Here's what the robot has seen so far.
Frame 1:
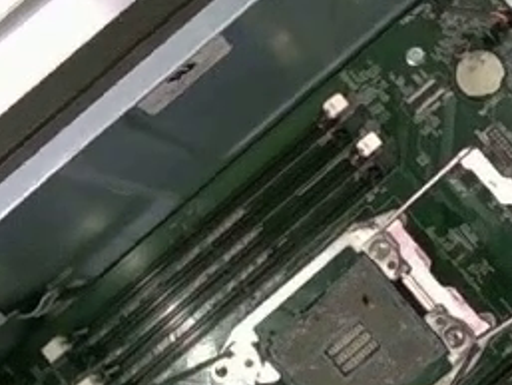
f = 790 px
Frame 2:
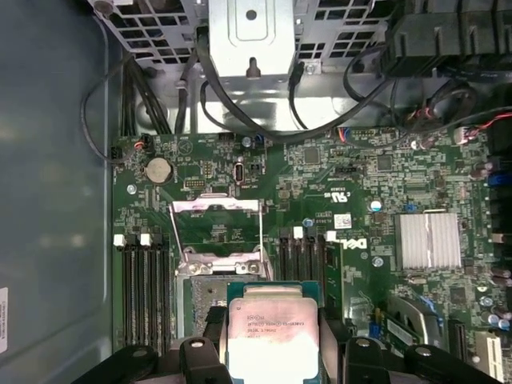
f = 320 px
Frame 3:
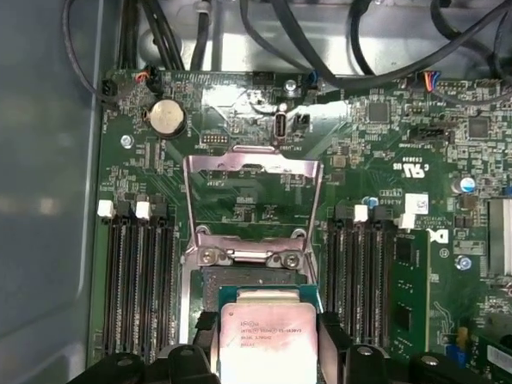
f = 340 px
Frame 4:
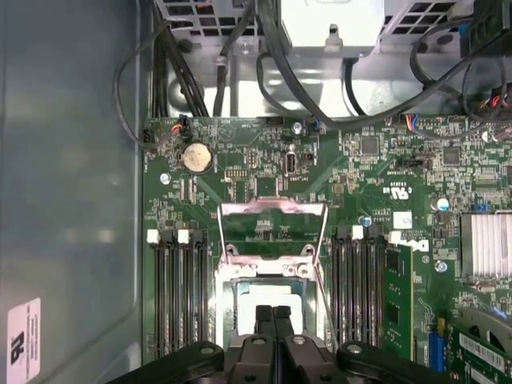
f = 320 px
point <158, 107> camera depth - 243 mm
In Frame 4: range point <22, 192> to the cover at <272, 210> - 147 mm
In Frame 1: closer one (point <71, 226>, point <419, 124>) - point <71, 226>
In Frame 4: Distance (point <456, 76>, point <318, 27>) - 140 mm
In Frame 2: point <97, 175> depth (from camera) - 241 mm
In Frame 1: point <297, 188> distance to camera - 329 mm
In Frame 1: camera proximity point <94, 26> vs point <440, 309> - point <440, 309>
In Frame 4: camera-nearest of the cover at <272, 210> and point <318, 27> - point <318, 27>
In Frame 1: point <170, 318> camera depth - 334 mm
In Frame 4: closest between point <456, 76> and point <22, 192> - point <22, 192>
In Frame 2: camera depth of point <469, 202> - 250 mm
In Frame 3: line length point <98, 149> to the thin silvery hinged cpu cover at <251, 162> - 90 mm
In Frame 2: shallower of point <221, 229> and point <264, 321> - point <264, 321>
